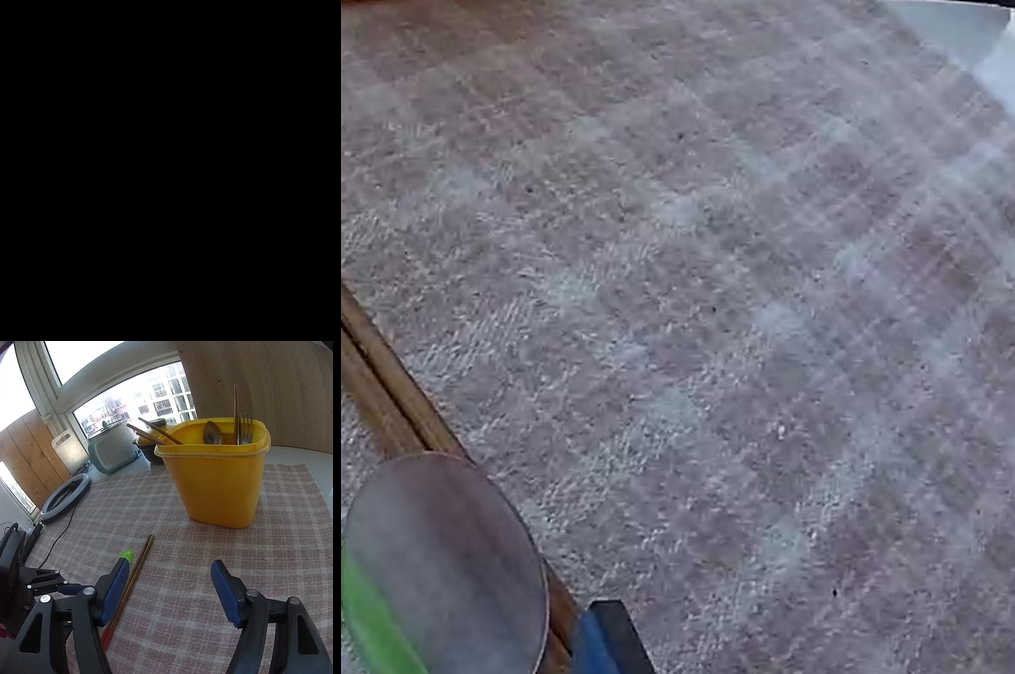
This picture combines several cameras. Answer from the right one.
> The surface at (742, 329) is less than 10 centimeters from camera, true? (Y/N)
N
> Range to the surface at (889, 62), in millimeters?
347 millimeters
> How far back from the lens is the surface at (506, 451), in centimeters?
16.0 centimeters
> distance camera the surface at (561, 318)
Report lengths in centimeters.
18.6 centimeters
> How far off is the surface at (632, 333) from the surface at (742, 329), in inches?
1.3 inches
